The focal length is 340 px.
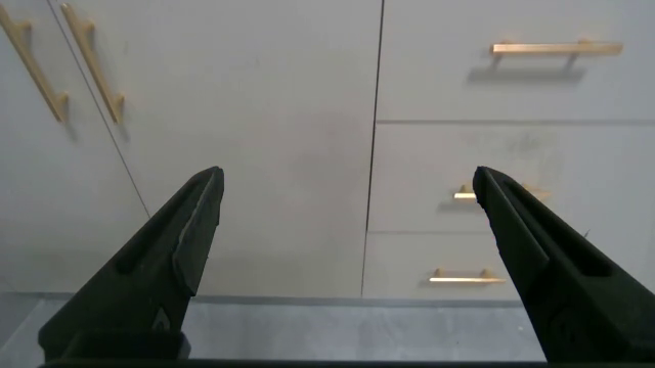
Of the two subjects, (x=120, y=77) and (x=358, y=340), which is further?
(x=358, y=340)

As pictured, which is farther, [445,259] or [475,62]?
[445,259]

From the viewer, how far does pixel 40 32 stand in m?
0.392

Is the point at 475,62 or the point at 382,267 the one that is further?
the point at 382,267

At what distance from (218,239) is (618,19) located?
647 mm

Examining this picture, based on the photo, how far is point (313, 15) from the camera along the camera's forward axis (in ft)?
1.214

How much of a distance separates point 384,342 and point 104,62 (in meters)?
0.699

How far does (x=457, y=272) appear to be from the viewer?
0.646 metres

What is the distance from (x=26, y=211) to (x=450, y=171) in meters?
0.743

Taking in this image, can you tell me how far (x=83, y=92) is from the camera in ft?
1.449

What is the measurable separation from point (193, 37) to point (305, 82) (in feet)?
0.459

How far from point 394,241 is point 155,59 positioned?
18.10 inches

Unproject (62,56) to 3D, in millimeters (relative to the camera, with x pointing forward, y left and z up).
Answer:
(412, 329, 157)

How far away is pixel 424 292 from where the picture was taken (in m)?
0.690

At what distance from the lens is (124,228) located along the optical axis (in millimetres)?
620

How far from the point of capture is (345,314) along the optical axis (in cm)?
75.7

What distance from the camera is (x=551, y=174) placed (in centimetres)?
49.8

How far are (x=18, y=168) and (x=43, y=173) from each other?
0.037 meters

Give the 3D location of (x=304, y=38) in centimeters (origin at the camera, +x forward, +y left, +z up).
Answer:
(38.5, 2.5, 16.7)

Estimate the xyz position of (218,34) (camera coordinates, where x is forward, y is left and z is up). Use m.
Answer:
(0.387, 0.126, 0.173)

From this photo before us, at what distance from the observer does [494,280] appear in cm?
63.7
